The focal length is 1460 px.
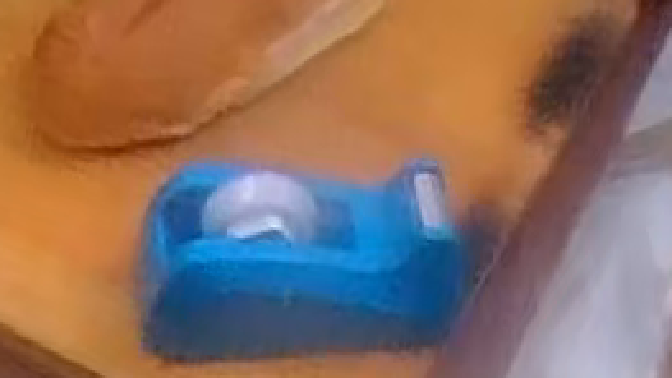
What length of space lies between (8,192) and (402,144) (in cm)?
19.2

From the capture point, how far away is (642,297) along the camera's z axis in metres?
1.188

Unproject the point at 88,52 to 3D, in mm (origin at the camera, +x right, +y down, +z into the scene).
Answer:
(-98, -54, 577)

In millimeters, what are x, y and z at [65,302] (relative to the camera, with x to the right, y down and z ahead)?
(-101, 42, 540)

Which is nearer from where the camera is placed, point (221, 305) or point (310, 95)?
point (221, 305)

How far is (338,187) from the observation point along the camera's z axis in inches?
20.38

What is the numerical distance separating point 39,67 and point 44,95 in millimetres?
11

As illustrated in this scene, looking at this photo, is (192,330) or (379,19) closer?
(192,330)

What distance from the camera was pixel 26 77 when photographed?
0.585 meters

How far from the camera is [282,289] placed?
0.512 m

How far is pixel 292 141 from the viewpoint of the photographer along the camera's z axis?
62.4 centimetres

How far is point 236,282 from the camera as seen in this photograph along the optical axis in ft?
1.661

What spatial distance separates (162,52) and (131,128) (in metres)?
0.033

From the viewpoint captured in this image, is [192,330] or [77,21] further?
[77,21]

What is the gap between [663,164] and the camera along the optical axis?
109.1 cm

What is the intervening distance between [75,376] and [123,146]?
0.345 feet

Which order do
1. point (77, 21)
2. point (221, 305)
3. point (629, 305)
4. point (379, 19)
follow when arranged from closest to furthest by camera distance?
point (221, 305) < point (77, 21) < point (379, 19) < point (629, 305)

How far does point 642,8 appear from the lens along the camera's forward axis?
67.7cm

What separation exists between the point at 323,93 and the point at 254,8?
5.4cm

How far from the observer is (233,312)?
0.517 meters

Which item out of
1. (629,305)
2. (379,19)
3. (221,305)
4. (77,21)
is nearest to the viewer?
(221,305)

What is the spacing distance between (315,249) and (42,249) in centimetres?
11.2

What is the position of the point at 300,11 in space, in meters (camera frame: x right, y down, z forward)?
(-0.015, -0.072, 0.598)
